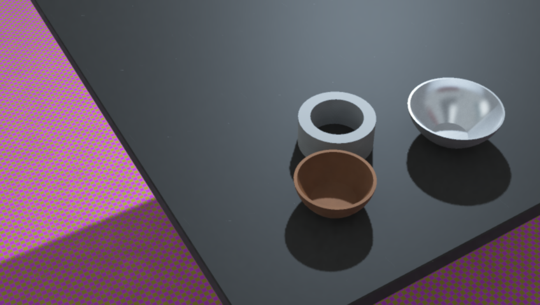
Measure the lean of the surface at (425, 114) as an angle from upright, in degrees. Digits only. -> 45
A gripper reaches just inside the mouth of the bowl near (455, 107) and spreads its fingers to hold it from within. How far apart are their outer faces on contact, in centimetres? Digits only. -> 12.9
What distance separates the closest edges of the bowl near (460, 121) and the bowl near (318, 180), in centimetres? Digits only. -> 9.8
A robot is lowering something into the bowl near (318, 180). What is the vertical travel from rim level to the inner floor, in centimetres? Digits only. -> 3.9
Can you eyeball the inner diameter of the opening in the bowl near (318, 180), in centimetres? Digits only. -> 9.9
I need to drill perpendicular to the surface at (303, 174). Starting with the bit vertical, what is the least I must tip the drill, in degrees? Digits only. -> 69
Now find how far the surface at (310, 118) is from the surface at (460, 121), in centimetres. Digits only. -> 23.2
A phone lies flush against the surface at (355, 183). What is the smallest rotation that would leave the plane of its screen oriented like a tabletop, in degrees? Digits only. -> 53
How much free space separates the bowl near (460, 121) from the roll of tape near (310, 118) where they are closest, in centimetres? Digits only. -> 4.7
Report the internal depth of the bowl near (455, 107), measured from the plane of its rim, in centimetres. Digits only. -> 5.2
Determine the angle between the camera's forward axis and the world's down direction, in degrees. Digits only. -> 46
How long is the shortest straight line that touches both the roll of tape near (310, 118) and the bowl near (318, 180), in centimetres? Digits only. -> 1.0
